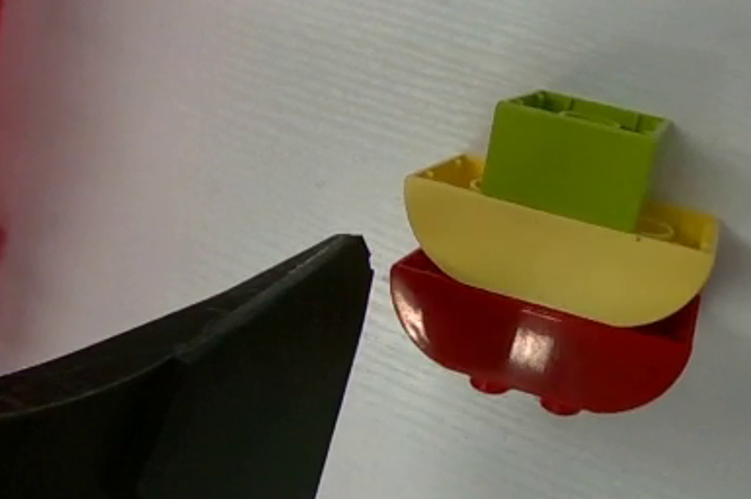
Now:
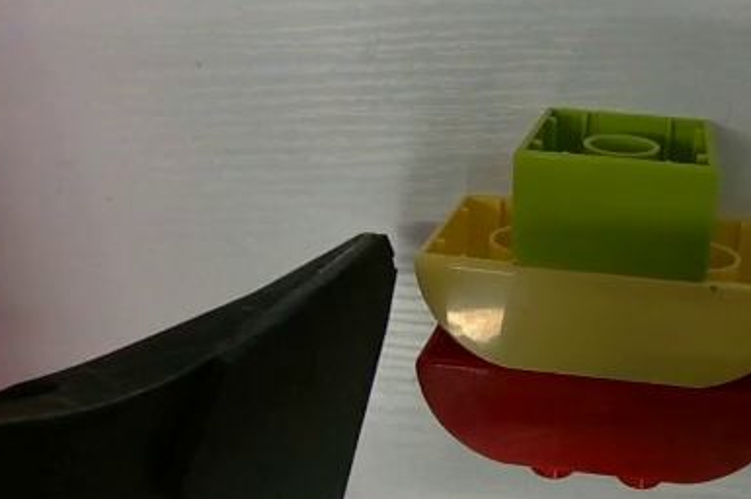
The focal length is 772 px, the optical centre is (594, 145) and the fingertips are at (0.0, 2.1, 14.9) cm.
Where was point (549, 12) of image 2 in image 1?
[598, 13]
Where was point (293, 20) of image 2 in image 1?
out of view
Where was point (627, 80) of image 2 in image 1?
[641, 87]
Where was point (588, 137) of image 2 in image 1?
[565, 111]
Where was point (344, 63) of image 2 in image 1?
[426, 1]
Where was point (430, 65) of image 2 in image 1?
[491, 23]
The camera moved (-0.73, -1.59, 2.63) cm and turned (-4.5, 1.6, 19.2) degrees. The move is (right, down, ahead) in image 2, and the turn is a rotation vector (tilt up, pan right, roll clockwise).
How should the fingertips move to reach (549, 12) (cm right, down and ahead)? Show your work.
Match in image 1: (598, 13)
Lens distortion: small
With the camera's turn undone = (598, 13) rotated by (4.5, -1.6, -19.2) degrees = (522, -40)
Shift in y = -40 - 12 = -52 px
Pixels from centre = -40 - 145 = -185 px
Depth = (focal length * move down - pixels from centre * move ahead) / shift = (772 * (-1.59) - (-185) * 2.63) / (-52) = (-1227.48 - (-486.55)) / (-52) = -740.93 / (-52) = 14.2 cm
Right of the camera = (x - centre x) * depth / focal length = (549 - 594) * 14.2 / 772 = -0.8 cm
Down from the camera = (y - centre y) * depth / focal length = (12 - 145) * 14.2 / 772 = -2.4 cm
Offset = (right, down, depth) - fingertips = (-0.8, -2.4, 14.2) - (0.0, 2.1, 14.9) = (-0.8, -4.5, -0.7) cm
Is that point where the fingertips would close? no
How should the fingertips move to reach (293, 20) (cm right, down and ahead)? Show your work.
Match in image 1: out of view, so can't triangulate
Estimated depth: about 14.8 cm
Right of the camera = (x - centre x) * depth / focal length = (293 - 594) * 14.8 / 772 = -5.8 cm
Down from the camera = (y - centre y) * depth / focal length = (20 - 145) * 14.8 / 772 = -2.4 cm
Offset = (right, down, depth) - fingertips = (-5.8, -2.4, 14.8) - (0.0, 2.1, 14.9) = (-5.8, -4.5, -0.1) cm
Is that point where the fingertips would close? no
